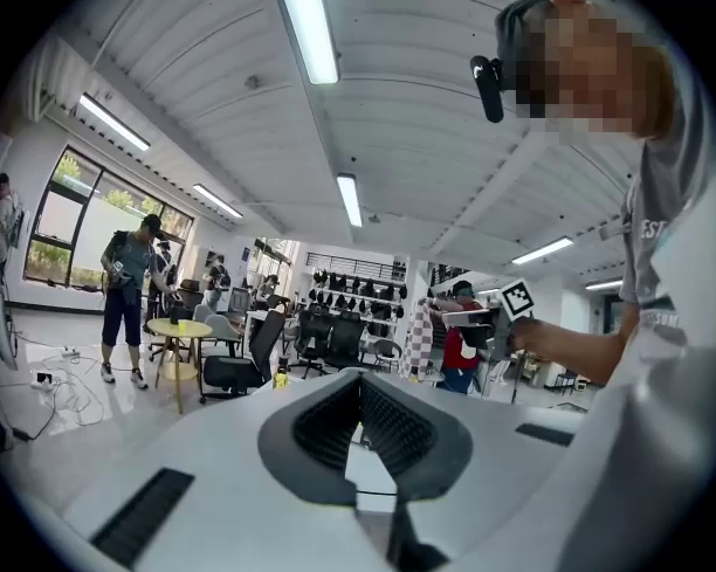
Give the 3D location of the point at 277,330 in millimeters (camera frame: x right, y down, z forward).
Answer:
(-672, 374, 1386)

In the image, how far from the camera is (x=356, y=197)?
204.5cm

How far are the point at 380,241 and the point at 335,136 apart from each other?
281.7cm

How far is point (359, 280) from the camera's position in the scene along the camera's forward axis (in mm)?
3570

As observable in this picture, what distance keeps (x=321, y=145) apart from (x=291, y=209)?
2205 millimetres

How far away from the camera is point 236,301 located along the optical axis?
458.7cm

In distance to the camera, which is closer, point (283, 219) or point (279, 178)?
point (279, 178)

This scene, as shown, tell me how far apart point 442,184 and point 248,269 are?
17.704 ft

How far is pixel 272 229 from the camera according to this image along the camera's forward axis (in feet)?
14.16

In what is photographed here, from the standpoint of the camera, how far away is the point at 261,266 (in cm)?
504.1

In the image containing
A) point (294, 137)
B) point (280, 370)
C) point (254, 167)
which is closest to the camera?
point (280, 370)

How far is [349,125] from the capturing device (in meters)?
1.38

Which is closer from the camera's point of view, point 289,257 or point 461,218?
point 461,218

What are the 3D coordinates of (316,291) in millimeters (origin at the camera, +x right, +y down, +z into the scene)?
(-850, 120, 3560)

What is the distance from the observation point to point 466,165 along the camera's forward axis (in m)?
1.53

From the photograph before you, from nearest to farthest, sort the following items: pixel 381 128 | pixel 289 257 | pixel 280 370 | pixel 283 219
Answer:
pixel 280 370 → pixel 381 128 → pixel 283 219 → pixel 289 257

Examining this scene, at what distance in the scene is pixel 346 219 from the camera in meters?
3.41

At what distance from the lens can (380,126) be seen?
1.34 m

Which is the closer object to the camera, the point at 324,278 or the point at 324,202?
the point at 324,202

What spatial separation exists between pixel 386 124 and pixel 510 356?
76.52 inches

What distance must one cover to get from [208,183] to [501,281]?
7606mm

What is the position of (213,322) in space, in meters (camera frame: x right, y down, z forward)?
(-1.668, 0.417, 1.688)

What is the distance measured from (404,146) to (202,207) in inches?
182.93
